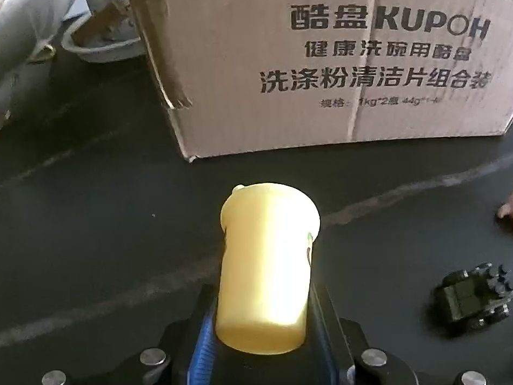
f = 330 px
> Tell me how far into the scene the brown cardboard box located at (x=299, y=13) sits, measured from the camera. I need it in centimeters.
12.4
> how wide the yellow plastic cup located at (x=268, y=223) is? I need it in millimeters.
30
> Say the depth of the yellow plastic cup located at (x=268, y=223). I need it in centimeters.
11.8
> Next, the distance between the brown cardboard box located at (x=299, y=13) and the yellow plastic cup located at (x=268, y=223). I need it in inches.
3.5
